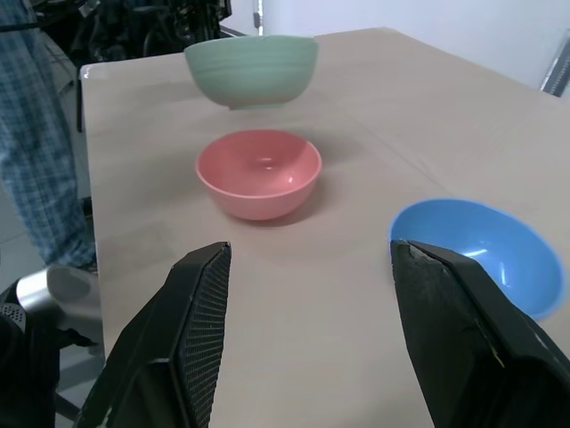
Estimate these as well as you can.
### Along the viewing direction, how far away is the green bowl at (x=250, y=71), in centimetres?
Roughly 31.9 cm.

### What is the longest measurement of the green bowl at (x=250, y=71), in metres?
0.117 m, roughly.

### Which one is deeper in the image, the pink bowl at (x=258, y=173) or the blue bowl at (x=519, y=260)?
Looks like the pink bowl.

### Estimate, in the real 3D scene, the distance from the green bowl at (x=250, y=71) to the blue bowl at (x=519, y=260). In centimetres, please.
That's roughly 28.6 cm.

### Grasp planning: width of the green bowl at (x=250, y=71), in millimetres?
63 mm

